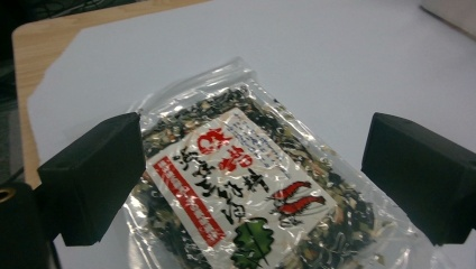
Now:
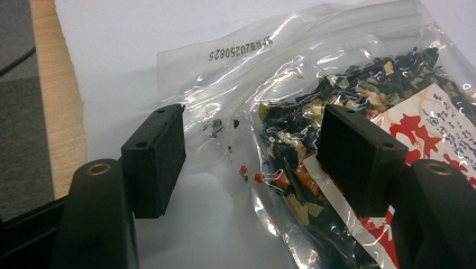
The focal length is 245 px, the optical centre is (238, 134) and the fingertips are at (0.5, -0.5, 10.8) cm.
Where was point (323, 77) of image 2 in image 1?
[160, 119]
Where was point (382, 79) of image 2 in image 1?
[199, 112]
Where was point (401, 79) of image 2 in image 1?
[213, 109]
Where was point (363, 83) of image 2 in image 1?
[184, 117]
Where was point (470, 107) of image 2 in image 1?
[263, 116]
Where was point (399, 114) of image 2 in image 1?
[205, 129]
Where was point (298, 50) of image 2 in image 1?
[147, 109]
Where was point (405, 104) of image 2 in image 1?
[211, 123]
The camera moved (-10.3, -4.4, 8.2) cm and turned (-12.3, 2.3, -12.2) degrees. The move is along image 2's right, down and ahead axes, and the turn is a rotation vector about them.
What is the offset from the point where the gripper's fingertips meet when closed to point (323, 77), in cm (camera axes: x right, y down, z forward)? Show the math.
Same point in image 1: (160, 119)
Lens distortion: small
Without the rotation = (160, 119) rotated by (12.3, -2.3, 12.2) degrees = (156, 46)
Shift in x = 156 - 323 = -167 px
Pixels from centre = 156 - 238 = -82 px
Depth = (focal length * move right - pixels from centre * move ahead) / shift = (245 * (-10.3) - (-82) * 8.2) / (-167) = (-2523.5 - (-672.4)) / (-167) = -1851.1 / (-167) = 11.1 cm
Right of the camera = (x - centre x) * depth / focal length = (323 - 238) * 11.1 / 245 = 3.9 cm
Down from the camera = (y - centre y) * depth / focal length = (77 - 134) * 11.1 / 245 = -2.6 cm
From the fingertips = (right, down, depth) - fingertips = (3.9, -2.6, 11.1) - (0.5, -0.5, 10.8) = (3.4, -2.1, 0.3) cm
Between the fingers? no
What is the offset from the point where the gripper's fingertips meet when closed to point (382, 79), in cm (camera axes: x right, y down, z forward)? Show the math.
Same point in image 1: (199, 112)
Lens distortion: small
Without the rotation = (199, 112) rotated by (12.3, -2.3, 12.2) degrees = (198, 48)
Shift in x = 198 - 382 = -184 px
Pixels from centre = 198 - 238 = -40 px
Depth = (focal length * move right - pixels from centre * move ahead) / shift = (245 * (-10.3) - (-40) * 8.2) / (-184) = (-2523.5 - (-328)) / (-184) = -2195.5 / (-184) = 11.9 cm
Right of the camera ≈ 7.1 cm
Down from the camera ≈ -2.8 cm
From the fingertips = (right, down, depth) - fingertips = (7.1, -2.8, 11.9) - (0.5, -0.5, 10.8) = (6.6, -2.3, 1.1) cm
Between the fingers? no
